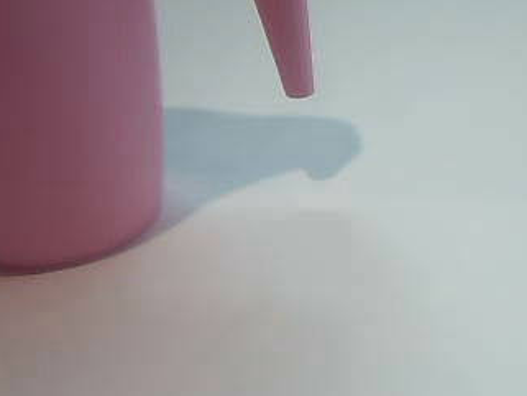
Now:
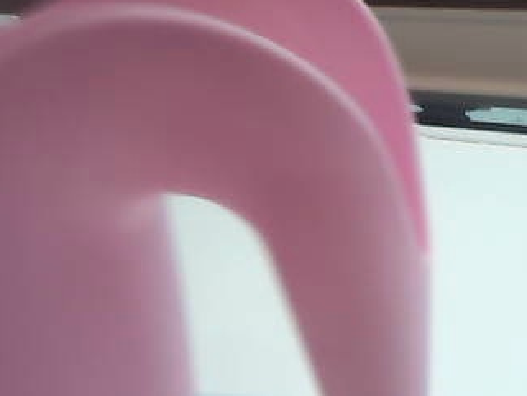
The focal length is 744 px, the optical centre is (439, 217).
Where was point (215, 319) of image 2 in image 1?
hidden
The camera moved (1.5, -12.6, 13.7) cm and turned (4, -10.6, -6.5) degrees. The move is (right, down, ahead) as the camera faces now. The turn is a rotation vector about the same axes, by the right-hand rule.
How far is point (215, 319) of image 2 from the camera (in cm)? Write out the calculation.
Same point in image 1: hidden, so can't triangulate
Estimated depth ≈ 38.1 cm
